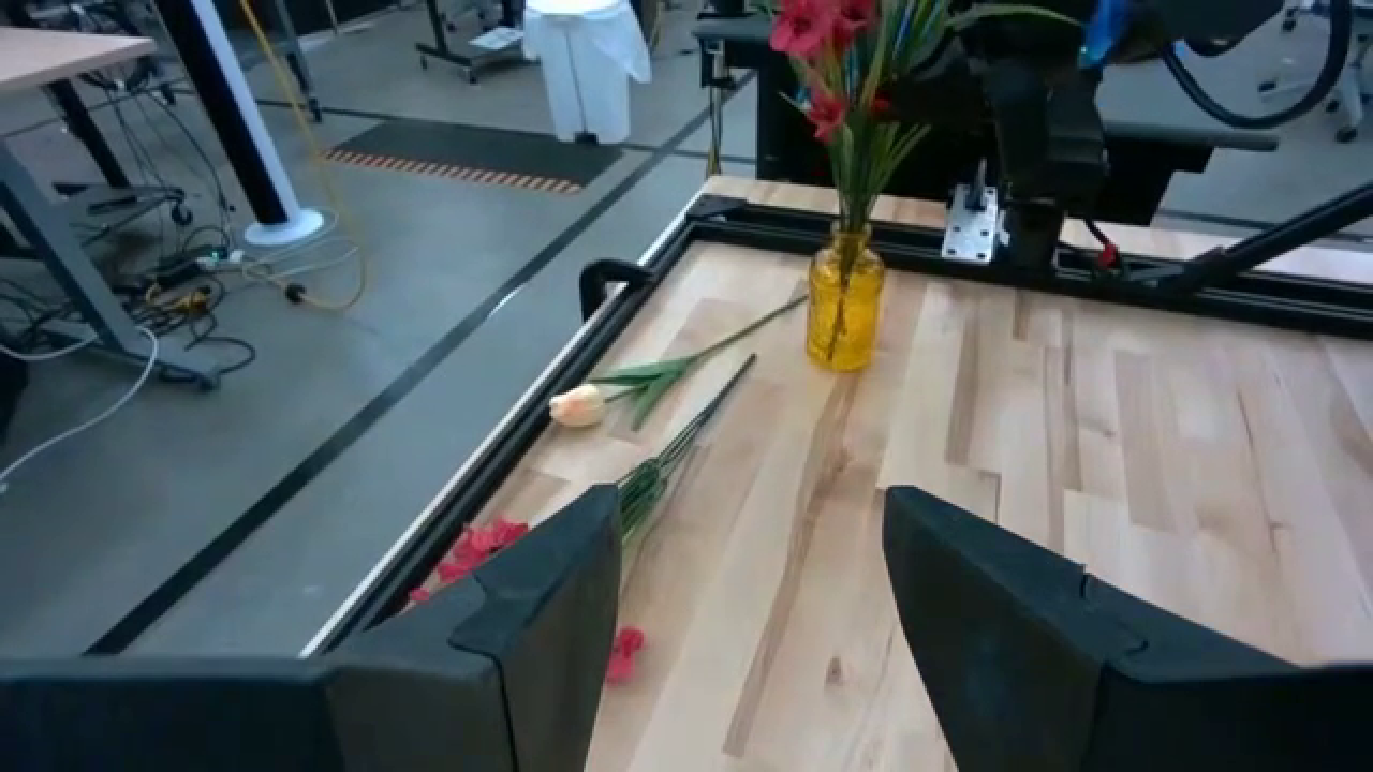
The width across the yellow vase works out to 2.4 inches.
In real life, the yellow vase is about 4.8 inches long.
